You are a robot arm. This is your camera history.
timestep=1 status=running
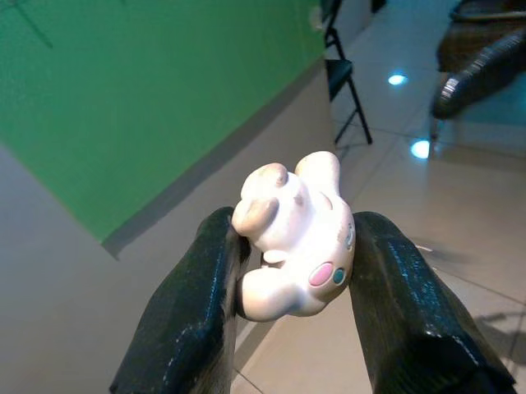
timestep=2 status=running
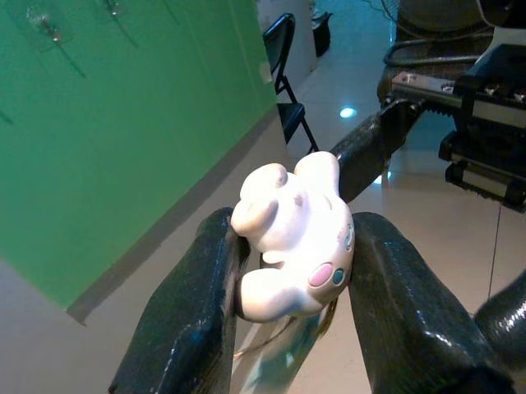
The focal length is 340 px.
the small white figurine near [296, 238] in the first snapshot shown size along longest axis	4 centimeters
